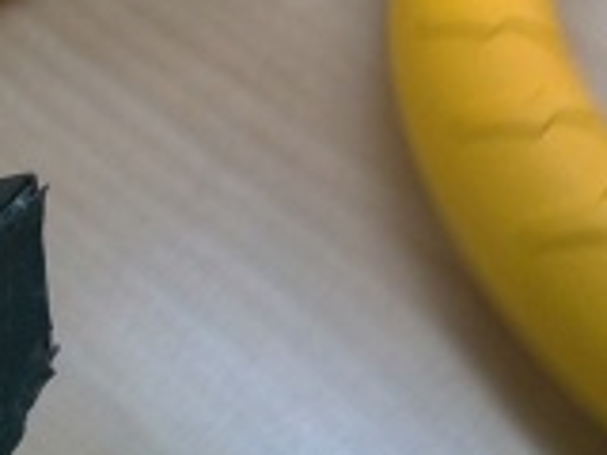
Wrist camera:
Operator: Let me know whether the spot at (582, 28) is farther from the camera than 14 cm. Reply YES or NO.
Robot: YES
Operator: Let me know whether the spot at (43, 430) is farther from the camera than 32 cm. Reply YES or NO.
Robot: NO
Operator: Let me know whether the spot at (533, 119) is farther from the camera than 9 cm. Reply YES or NO.
Robot: YES
Operator: Let me know whether the spot at (278, 377) is farther from the camera than 9.1 cm. Reply YES or NO.
Robot: YES
Operator: Let me know whether the spot at (104, 236) is farther from the camera than 32 cm. Reply YES or NO.
Robot: NO
Operator: Let me know whether the spot at (369, 43) is farther from the camera than 10 cm. Reply YES or NO.
Robot: YES
Operator: The spot at (312, 320) is how far from the camera? No need to be exact.
Robot: around 19 cm
